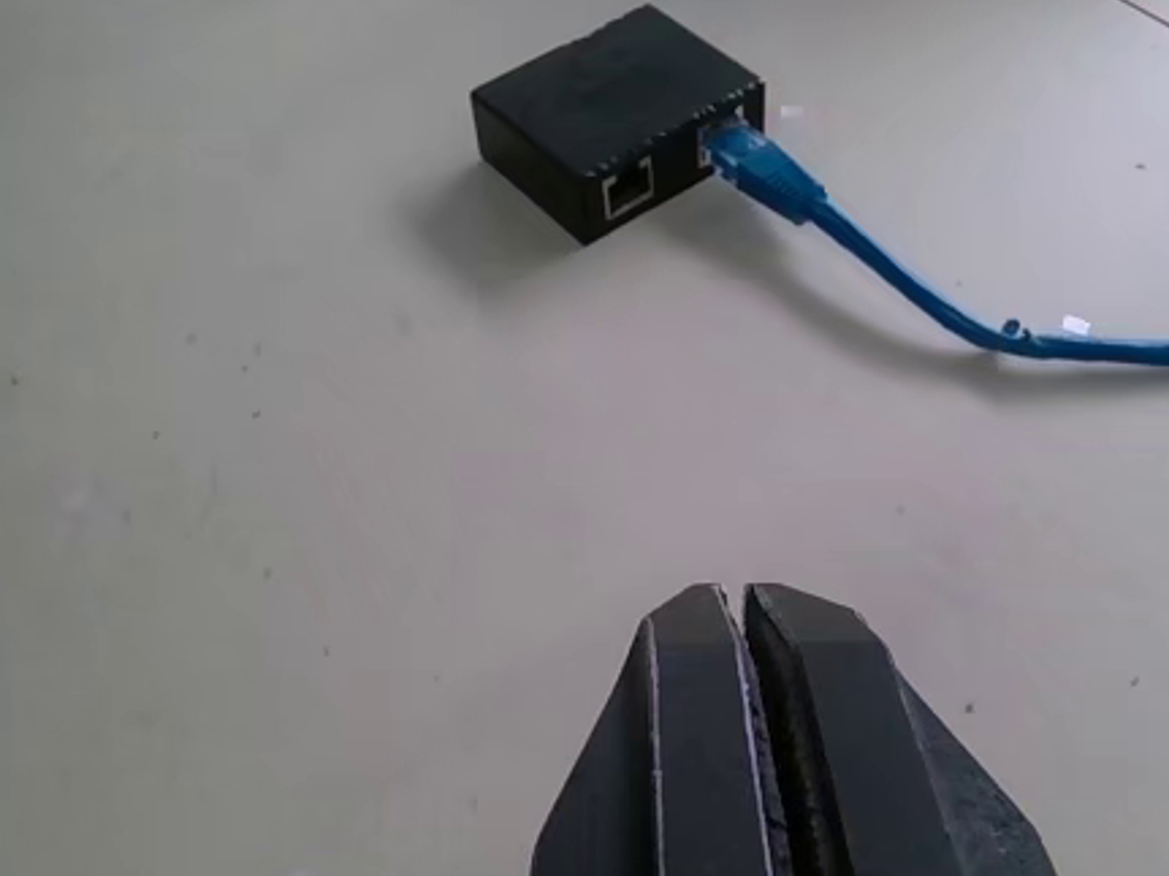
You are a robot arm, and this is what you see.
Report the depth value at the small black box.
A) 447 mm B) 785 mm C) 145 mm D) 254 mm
D)
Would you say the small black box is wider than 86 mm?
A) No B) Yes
A)
